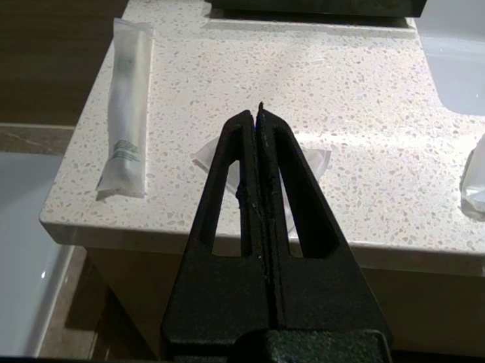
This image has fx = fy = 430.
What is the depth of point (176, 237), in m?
0.304
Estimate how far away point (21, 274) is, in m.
0.521
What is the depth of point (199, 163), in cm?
33.5
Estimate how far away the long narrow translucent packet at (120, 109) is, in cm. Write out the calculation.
Actual size ≈ 3.2 cm
Edges: (107, 109), (145, 110)
Size in pixels = √((145 − 107)² + (110 − 109)²) = 38 px
Distance = focal length × actual size / size in pixels = 430 × 3.2 / 38 = 36.2 cm
